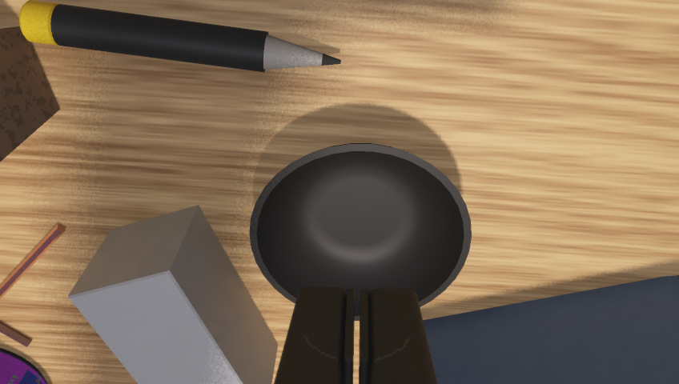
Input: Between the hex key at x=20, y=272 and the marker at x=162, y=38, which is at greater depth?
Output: hex key
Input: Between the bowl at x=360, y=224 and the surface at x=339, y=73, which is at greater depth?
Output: bowl at x=360, y=224
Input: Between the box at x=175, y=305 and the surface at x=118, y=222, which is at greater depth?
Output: surface at x=118, y=222
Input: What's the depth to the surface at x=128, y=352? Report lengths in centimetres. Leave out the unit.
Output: 22.9
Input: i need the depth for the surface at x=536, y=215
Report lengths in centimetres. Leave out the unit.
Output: 24.1
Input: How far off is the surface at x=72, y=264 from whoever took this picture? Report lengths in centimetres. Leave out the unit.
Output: 26.5
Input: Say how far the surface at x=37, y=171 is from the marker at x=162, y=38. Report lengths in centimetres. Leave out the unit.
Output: 9.6
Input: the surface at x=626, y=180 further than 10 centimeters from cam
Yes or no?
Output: Yes
